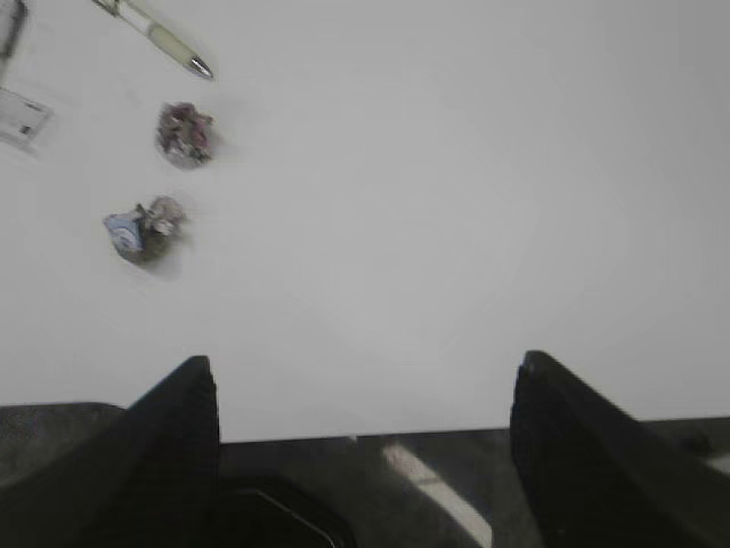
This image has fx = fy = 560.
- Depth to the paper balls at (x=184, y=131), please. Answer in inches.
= 12.6
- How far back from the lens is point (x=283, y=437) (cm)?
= 29.3
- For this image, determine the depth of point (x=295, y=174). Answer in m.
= 0.342
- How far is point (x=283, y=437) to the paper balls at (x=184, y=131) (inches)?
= 7.0
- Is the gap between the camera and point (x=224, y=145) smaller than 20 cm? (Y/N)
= N.
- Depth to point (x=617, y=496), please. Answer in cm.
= 7.5
